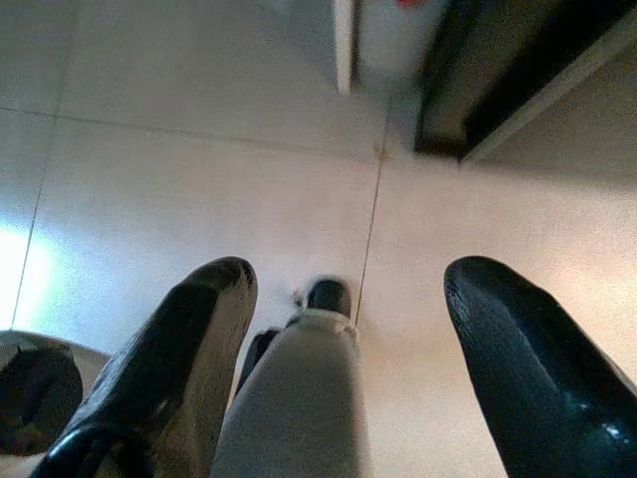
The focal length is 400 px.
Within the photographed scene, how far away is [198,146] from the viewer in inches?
26.89

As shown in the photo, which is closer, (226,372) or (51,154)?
(226,372)

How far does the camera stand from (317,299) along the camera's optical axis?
0.621m

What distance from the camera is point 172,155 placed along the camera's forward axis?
0.685 metres

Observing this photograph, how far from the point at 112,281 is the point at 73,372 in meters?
0.372

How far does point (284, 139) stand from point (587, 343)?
649 mm

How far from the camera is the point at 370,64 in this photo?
1.860 feet

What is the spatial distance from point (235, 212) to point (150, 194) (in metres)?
0.151

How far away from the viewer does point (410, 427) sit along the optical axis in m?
0.645

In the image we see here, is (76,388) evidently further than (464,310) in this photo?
Yes

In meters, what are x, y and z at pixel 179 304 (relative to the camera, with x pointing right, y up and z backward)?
(-0.024, -0.012, -0.071)

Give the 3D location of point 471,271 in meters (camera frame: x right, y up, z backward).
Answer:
(0.035, -0.008, -0.091)

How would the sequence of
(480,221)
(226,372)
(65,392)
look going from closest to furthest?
(226,372)
(65,392)
(480,221)

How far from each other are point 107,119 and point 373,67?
18.31 inches

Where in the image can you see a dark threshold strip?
(518, 80)

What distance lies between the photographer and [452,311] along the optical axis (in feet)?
0.331

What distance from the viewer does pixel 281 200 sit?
2.203ft

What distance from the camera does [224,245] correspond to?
0.670 metres
